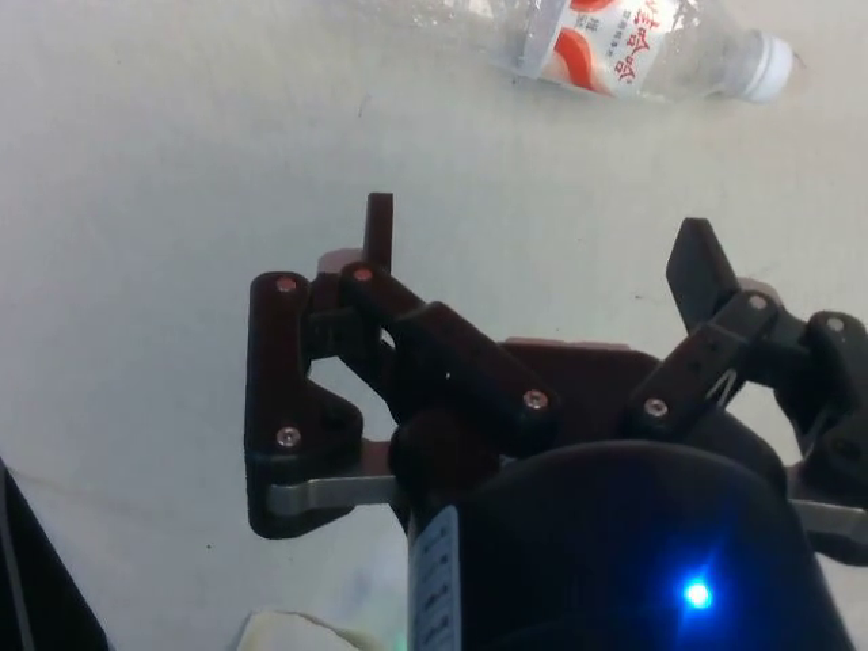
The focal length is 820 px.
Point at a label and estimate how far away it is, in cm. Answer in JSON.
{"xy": [606, 46], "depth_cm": 37.5}
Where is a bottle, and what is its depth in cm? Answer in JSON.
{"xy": [665, 50], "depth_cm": 37.5}
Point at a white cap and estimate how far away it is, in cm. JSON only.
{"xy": [773, 71], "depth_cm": 39.6}
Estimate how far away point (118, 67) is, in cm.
43.4
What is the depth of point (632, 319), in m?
0.534
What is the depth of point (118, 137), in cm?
45.8
